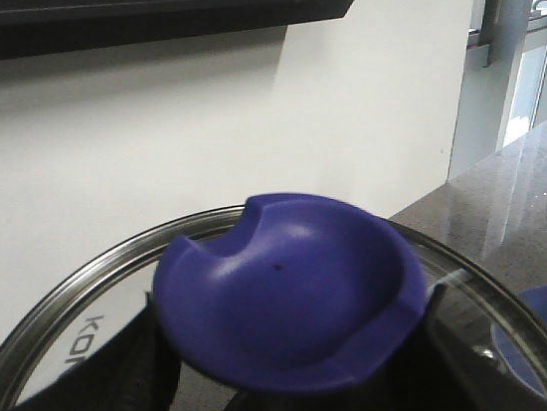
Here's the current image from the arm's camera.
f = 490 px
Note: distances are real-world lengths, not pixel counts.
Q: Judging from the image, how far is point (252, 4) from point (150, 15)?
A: It comes to 7.9cm.
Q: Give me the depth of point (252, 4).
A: It's about 32.8cm away.
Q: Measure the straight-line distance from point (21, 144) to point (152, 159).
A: I'd say 9.7cm.
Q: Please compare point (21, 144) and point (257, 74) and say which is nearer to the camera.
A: It looks like point (21, 144) is nearer.
